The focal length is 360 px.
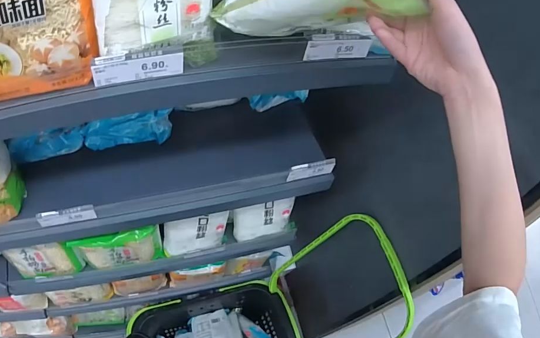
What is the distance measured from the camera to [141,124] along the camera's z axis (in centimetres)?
65.9

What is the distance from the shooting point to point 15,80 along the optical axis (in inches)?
11.92

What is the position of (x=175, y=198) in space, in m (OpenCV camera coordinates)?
(-0.174, 0.055, 0.645)

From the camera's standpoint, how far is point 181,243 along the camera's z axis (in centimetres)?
83.6

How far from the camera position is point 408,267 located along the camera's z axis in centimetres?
81.5

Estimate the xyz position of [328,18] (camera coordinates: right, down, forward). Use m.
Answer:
(0.061, -0.146, 0.330)

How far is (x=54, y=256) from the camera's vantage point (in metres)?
0.697

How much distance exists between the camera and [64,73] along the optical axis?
0.324m

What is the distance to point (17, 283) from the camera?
0.726m

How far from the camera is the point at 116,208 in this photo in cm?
60.0

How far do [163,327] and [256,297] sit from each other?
37.5 centimetres

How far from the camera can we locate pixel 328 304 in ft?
4.324

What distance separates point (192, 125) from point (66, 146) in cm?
27.1

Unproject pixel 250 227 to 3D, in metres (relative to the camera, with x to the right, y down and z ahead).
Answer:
(-0.047, 0.146, 0.897)
